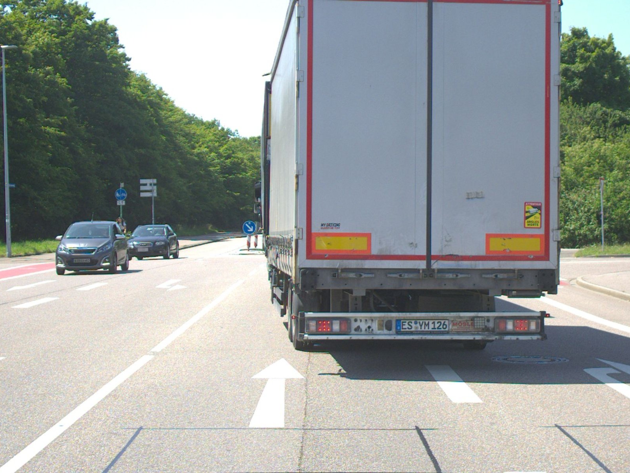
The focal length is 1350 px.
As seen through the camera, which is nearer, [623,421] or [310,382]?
[623,421]

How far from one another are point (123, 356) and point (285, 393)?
11.0ft

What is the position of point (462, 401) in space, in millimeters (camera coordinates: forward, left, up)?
(11143, -1220, -1356)

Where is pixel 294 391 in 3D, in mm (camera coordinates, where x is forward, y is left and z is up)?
(11729, 178, -1335)

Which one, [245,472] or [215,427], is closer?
[245,472]

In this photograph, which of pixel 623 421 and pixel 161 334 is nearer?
pixel 623 421

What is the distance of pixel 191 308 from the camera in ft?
73.5

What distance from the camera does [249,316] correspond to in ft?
67.6

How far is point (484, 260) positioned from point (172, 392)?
10.1 feet

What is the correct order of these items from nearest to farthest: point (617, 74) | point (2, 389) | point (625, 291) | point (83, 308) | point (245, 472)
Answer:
point (245, 472), point (2, 389), point (83, 308), point (625, 291), point (617, 74)

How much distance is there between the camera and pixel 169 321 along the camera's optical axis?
1962cm

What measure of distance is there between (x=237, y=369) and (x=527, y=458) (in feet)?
17.6

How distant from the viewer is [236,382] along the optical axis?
1235cm

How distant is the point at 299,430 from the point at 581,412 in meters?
2.37

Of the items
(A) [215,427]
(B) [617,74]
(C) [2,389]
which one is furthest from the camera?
(B) [617,74]

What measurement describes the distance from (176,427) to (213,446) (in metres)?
0.95

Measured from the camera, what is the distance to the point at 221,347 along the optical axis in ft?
51.6

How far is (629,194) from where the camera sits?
198 ft

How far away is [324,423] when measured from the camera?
9.99 m

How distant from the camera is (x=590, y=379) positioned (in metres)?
12.7

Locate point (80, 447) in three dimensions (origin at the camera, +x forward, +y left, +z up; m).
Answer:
(8.94, 1.55, -1.39)

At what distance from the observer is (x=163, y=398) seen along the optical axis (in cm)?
1128

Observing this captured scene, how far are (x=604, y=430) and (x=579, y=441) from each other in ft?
1.80
